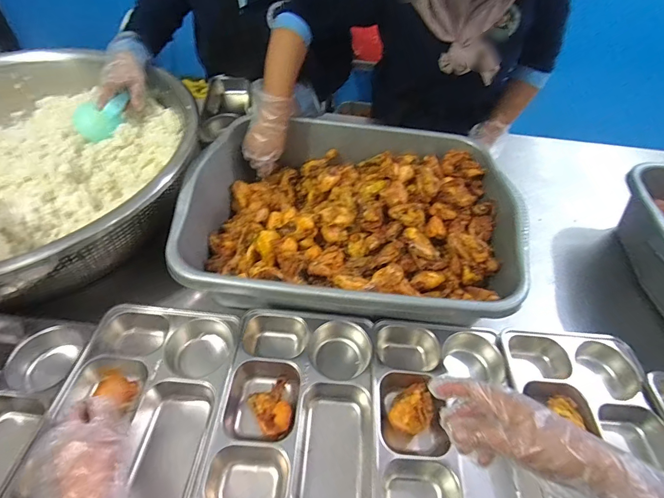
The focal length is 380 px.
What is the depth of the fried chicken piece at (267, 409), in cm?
53.3
